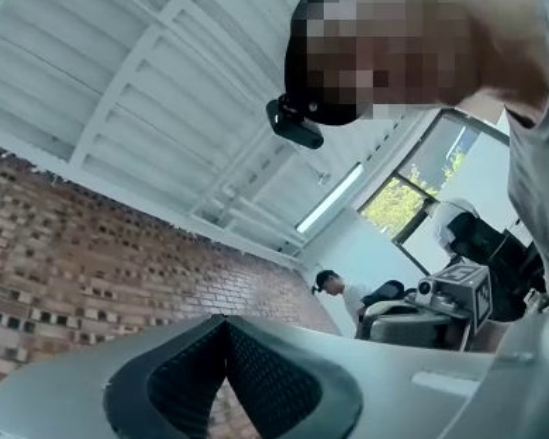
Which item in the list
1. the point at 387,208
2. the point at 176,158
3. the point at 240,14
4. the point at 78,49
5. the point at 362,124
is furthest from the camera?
the point at 387,208

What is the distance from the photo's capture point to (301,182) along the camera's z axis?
295.3 cm

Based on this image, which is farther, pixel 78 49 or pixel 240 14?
pixel 240 14

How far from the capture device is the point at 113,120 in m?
1.317

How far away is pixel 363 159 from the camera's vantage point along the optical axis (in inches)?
131.87

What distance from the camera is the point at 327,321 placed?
9.352 ft

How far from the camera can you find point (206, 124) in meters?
1.797

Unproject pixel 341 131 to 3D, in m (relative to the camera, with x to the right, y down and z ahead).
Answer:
(0.921, -1.136, 2.735)

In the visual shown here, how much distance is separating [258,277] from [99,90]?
2375 mm

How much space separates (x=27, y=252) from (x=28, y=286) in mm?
188

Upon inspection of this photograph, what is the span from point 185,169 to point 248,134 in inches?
29.70

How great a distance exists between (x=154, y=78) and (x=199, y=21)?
598 millimetres

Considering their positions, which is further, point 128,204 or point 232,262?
point 232,262

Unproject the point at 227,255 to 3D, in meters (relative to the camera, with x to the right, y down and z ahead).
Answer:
(-0.479, 0.381, 2.170)

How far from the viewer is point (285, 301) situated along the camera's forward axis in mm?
2364

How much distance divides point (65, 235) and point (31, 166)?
25.51 inches

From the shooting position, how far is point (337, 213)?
11.838ft

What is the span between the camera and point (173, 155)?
71.56 inches

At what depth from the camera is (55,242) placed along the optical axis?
724 millimetres

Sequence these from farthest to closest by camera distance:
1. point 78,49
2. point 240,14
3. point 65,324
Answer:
point 240,14, point 78,49, point 65,324

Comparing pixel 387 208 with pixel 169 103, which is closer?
pixel 169 103

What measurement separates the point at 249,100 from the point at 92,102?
1430 millimetres

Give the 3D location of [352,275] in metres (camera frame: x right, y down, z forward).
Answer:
(1.148, 0.804, 3.138)
